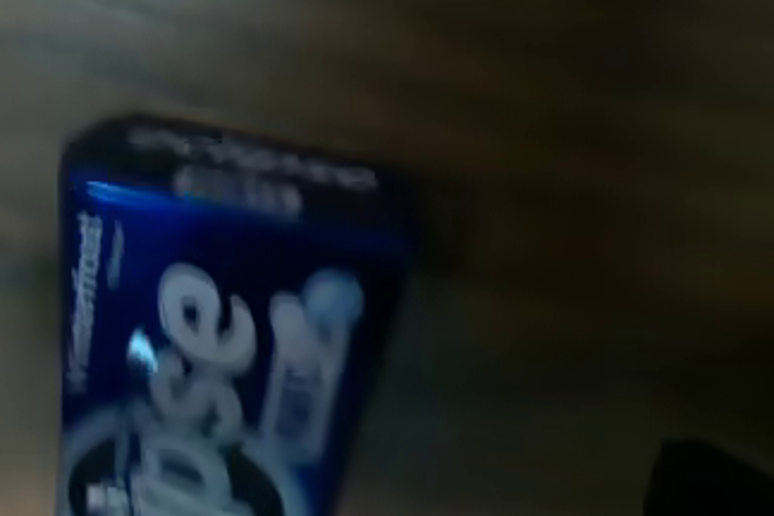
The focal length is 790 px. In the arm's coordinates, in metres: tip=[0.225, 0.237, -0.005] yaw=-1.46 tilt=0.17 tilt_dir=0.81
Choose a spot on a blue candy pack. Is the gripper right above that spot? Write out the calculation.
Blue candy pack: pixel (228, 385)
Where the gripper would land: (296, 438)
Gap right in the picture ≈ -0.007 m
Gap up in the picture ≈ 0.014 m
Picture right, in the arm's axes = (cos(yaw), sin(yaw)) = (cos(-1.46), sin(-1.46)) = (0.111, -0.994)
Picture up, in the arm's axes = (-sin(yaw), cos(yaw)) = (0.994, 0.111)
Move = gap right × picture right + gap up × picture up = -0.007 × (0.111, -0.994) + 0.014 × (0.994, 0.111) = (0.013, 0.009) m
New position = tip + move = (0.225, 0.237) + (0.013, 0.009) = (0.238, 0.246) m
Distance to move = √(0.013² + 0.009²) = 0.016 m
Lined up (within 0.02 m)? 0.016 < 0.02, so yes
